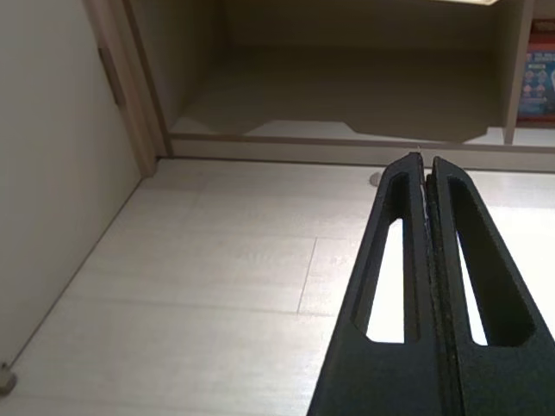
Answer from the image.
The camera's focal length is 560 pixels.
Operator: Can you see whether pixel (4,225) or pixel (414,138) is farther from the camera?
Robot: pixel (414,138)
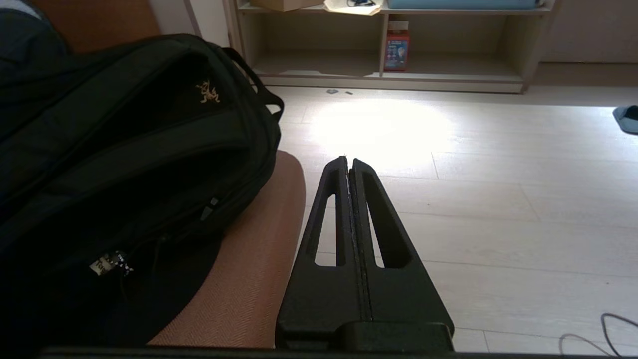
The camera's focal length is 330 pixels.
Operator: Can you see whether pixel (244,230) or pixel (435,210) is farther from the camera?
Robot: pixel (435,210)
